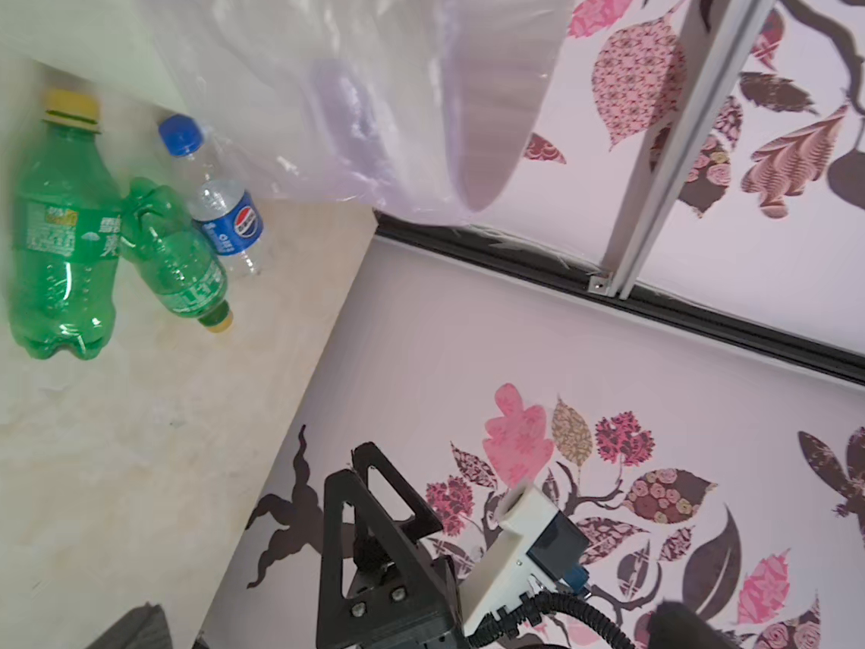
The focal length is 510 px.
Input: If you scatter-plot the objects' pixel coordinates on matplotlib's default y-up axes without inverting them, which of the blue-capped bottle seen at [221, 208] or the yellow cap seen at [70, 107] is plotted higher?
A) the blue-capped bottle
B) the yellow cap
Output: A
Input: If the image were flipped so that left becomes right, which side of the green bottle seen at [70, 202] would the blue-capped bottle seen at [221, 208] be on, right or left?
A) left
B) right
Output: A
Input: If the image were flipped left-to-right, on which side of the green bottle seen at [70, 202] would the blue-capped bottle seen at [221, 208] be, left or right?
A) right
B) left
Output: B
